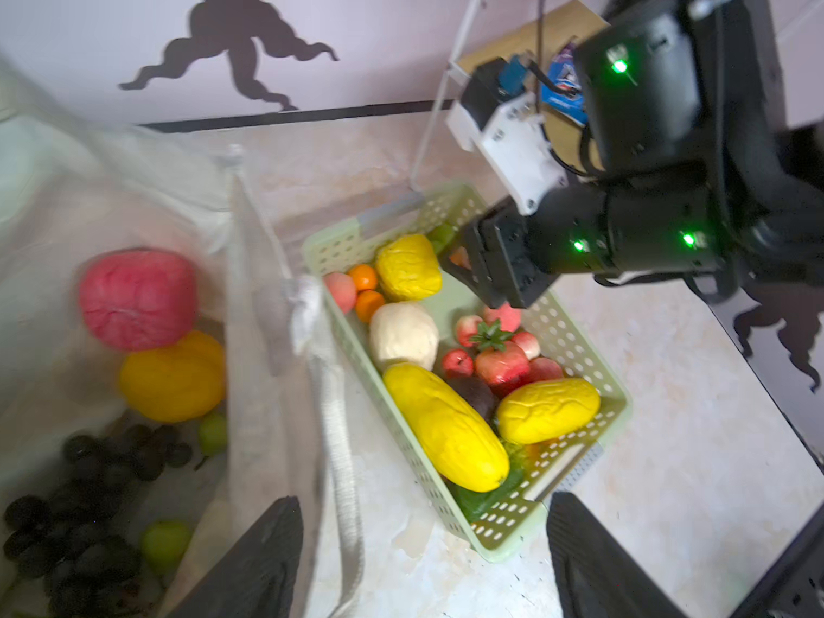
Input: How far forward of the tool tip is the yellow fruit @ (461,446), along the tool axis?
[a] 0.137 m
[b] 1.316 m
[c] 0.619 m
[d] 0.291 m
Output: [a] 0.137 m
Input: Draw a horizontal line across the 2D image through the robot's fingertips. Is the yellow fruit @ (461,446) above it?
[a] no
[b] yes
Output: [b] yes
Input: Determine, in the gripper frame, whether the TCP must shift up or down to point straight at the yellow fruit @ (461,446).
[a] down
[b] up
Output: [a] down
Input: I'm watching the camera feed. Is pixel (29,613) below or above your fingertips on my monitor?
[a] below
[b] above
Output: [a] below
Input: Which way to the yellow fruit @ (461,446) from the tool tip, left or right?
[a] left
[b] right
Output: [b] right
